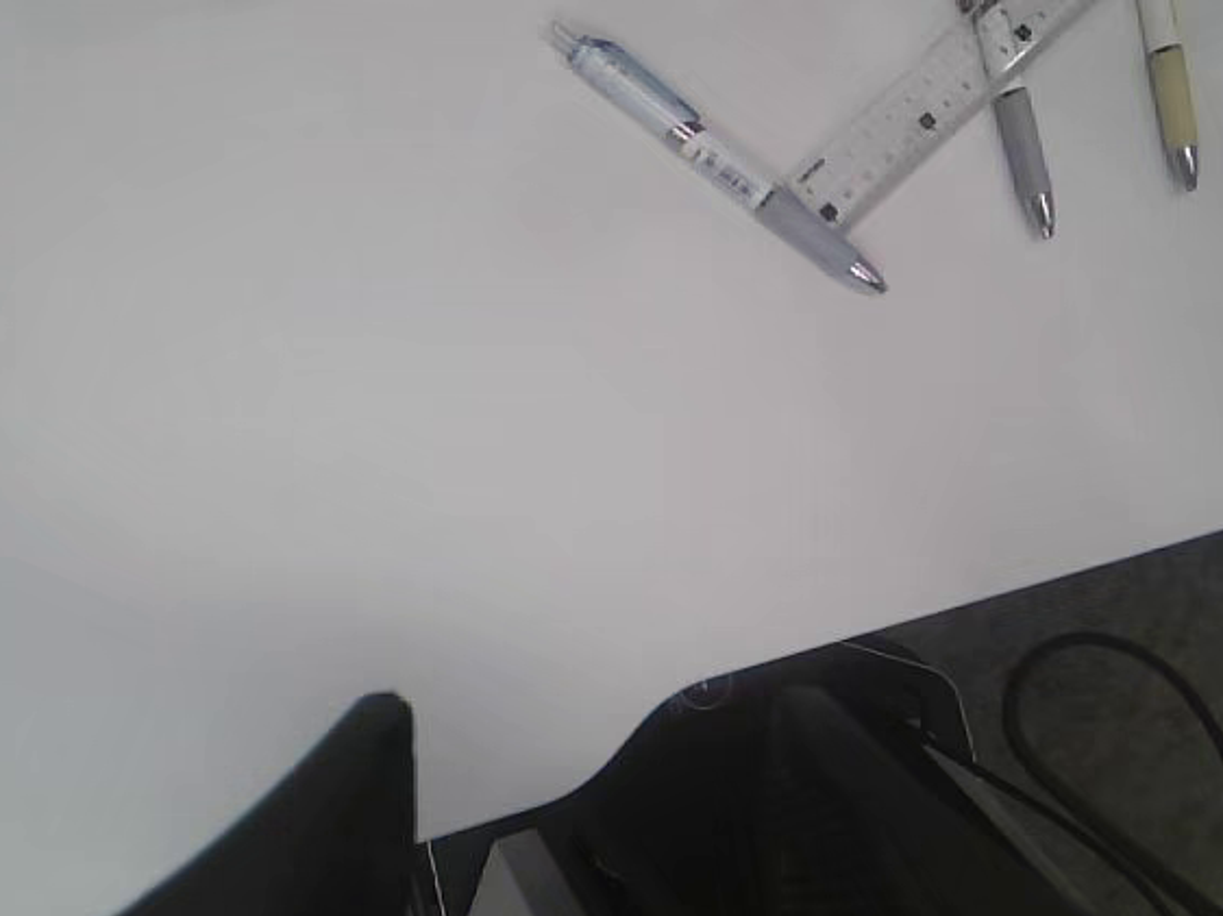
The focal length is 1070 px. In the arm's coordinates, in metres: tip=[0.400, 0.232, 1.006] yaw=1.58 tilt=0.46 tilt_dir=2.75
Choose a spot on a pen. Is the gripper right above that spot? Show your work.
Pen: at (619, 77)
Where the gripper would land: (446, 622)
Offset right in the picture ~ 0.057 m
Offset up in the picture ~ 0.186 m
Picture right, in the arm's axes = (cos(yaw), sin(yaw)) = (cos(1.58), sin(1.58)) = (-0.009, 1.000)
Picture up, in the arm's axes = (-sin(yaw), cos(yaw)) = (-1.000, -0.009)
Move = offset right * picture right + offset up * picture up = 0.057 * (-0.009, 1.000) + 0.186 * (-1.000, -0.009) = (-0.187, 0.055) m
Target = tip + move = (0.400, 0.232) + (-0.187, 0.055) = (0.213, 0.287) m
Length of the move = sqrt((-0.187)**2 + 0.055**2) = 0.195 m
Lined up (within 0.02 m)? 0.195 >= 0.02, so no
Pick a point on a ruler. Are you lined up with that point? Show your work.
Ruler: at (995, 42)
Where the gripper would land: (446, 622)
Offset right in the picture ~ 0.198 m
Offset up in the picture ~ 0.212 m
Picture right, in the arm's axes = (cos(yaw), sin(yaw)) = (cos(1.58), sin(1.58)) = (-0.009, 1.000)
Picture up, in the arm's axes = (-sin(yaw), cos(yaw)) = (-1.000, -0.009)
Move = offset right * picture right + offset up * picture up = 0.198 * (-0.009, 1.000) + 0.212 * (-1.000, -0.009) = (-0.214, 0.196) m
Target = tip + move = (0.400, 0.232) + (-0.214, 0.196) = (0.186, 0.428) m
Length of the move = sqrt((-0.214)**2 + 0.196**2) = 0.290 m
Lined up (within 0.02 m)? 0.290 >= 0.02, so no
